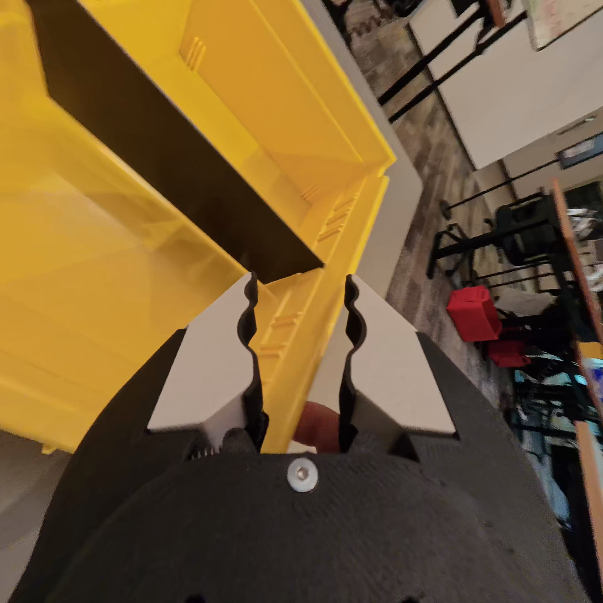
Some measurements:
The point at <376, 80> and the yellow plastic bin at <114, 293>: which of them is farther from the lens? Tell me briefly.

Probably the point at <376, 80>.

Is the point at <532, 184> in excess of 10 meters from the lens? (yes/no)

No

Distance of the point at <214, 1> from the lens? Answer in a sentence.

That's 0.194 meters.

